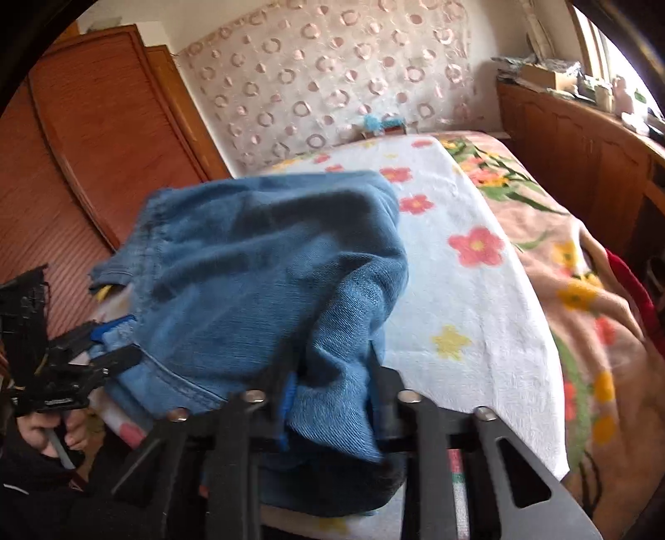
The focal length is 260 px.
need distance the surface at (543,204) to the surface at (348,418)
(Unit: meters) roughly 0.852 m
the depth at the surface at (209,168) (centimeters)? roughly 125.4 cm
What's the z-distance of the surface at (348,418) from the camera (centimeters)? roughly 7.6 cm
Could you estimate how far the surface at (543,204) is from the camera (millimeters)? roughly 552 mm
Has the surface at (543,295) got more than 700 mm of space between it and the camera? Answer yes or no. no
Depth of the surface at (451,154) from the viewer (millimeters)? roughly 939 mm
